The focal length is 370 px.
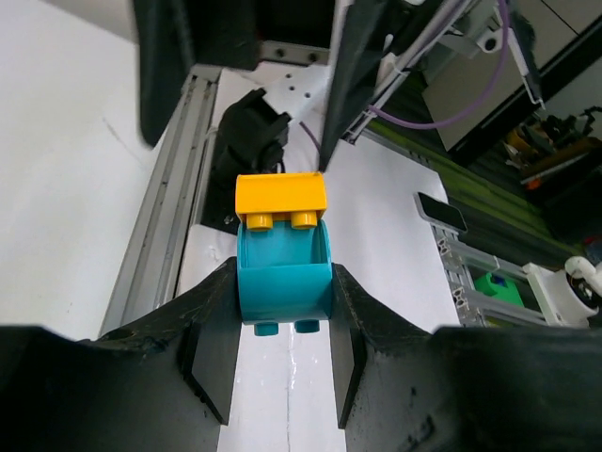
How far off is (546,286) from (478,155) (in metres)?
2.945

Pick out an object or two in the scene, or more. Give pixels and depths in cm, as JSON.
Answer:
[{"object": "blue brick", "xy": [282, 272], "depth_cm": 12.6}, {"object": "yellow brick", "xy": [279, 197], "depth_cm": 13.1}]

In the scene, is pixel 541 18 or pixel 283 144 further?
pixel 541 18

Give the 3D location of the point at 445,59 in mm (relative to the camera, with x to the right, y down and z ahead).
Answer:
(1444, -1692, 3663)

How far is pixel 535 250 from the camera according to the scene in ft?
11.123

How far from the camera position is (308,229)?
5.41 inches

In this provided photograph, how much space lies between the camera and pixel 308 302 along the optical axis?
127 mm

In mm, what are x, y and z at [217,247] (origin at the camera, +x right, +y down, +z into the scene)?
(-110, 24, 489)

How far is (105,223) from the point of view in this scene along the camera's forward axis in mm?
434

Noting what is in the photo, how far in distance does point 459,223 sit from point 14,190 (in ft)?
2.728

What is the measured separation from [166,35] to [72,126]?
1.273 ft

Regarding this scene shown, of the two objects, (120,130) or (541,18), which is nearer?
(120,130)

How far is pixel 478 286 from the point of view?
2.549ft

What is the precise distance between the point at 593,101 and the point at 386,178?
3.857 m

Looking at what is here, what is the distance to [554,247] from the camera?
3.705m

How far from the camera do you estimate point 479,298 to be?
0.725 metres

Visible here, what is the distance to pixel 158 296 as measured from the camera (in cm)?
42.8

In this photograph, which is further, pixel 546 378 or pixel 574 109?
pixel 574 109
